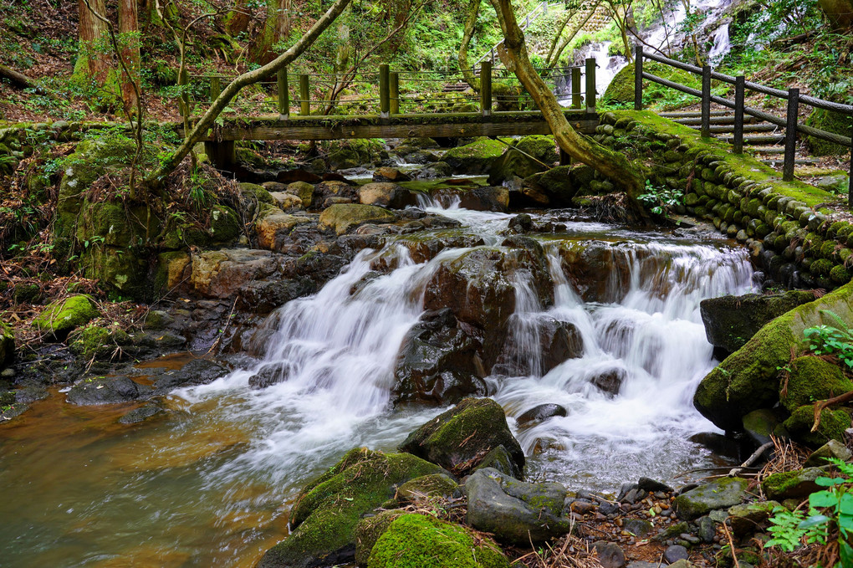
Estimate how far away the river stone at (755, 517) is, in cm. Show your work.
Opposite edges: (728, 516), (780, 504)
Actual span ≈ 26.2 cm
Apparent span = √((780 - 728)² + (516 - 504)²) = 53 px
Focal length ≈ 580 px
Distance from the camera = focal length × actual span / apparent span = 580 × 26.2 / 53 = 286.7 cm
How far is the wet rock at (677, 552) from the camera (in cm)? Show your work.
Opposite edges: (663, 555), (688, 555)
Actual span ≈ 13.0 cm
Apparent span = 688 - 663 = 25 px
Distance from the camera = focal length × actual span / apparent span = 580 × 13.0 / 25 = 301.6 cm
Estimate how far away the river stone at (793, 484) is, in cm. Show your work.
Opposite edges: (761, 485), (824, 473)
Actual span ≈ 32.0 cm
Apparent span = √((824 - 761)² + (485 - 473)²) = 64 px
Distance from the camera = focal length × actual span / apparent span = 580 × 32.0 / 64 = 290.0 cm
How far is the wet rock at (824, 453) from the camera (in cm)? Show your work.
Opposite edges: (804, 464), (851, 455)
Actual span ≈ 25.1 cm
Apparent span = √((851 - 804)² + (464 - 455)²) = 48 px
Distance from the camera = focal length × actual span / apparent span = 580 × 25.1 / 48 = 303.3 cm
